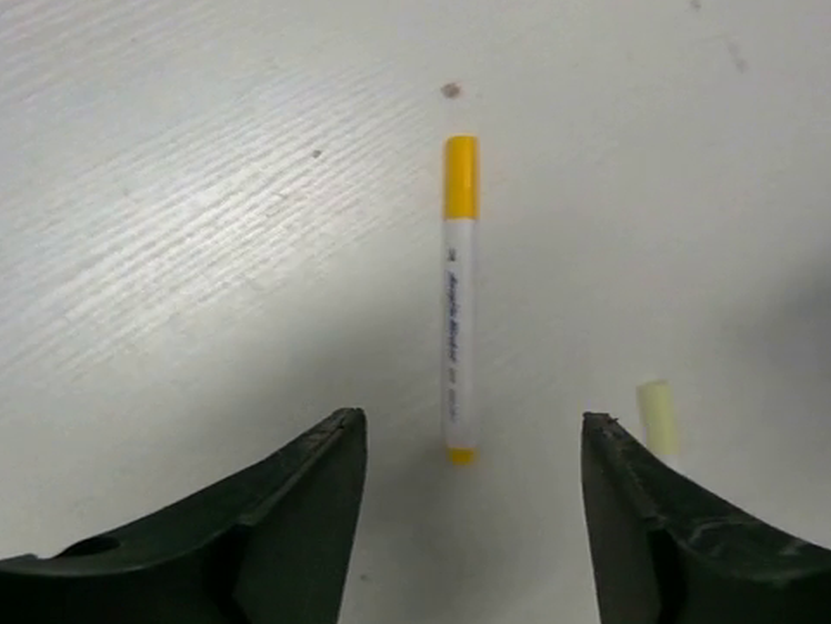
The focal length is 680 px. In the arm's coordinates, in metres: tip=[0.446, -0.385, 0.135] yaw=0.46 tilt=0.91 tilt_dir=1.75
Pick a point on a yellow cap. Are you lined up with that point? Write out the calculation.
Yellow cap: pixel (462, 178)
Going straight down, the gripper lands at: (386, 387)
Error right in the picture: about 0.027 m
Error up in the picture: about 0.078 m
Picture right, in the arm's axes = (cos(yaw), sin(yaw)) = (cos(0.46), sin(0.46)) = (0.896, 0.444)
Picture up, in the arm's axes = (-sin(yaw), cos(yaw)) = (-0.444, 0.896)
Move = error right * picture right + error up * picture up = 0.027 * (0.896, 0.444) + 0.078 * (-0.444, 0.896) = (-0.010, 0.082) m
Target = tip + move = (0.446, -0.385) + (-0.010, 0.082) = (0.436, -0.303) m
Distance to move = sqrt((-0.010)^2 + 0.082^2) = 0.083 m
Lined up (within 0.02 m)? 0.083 >= 0.02, so no
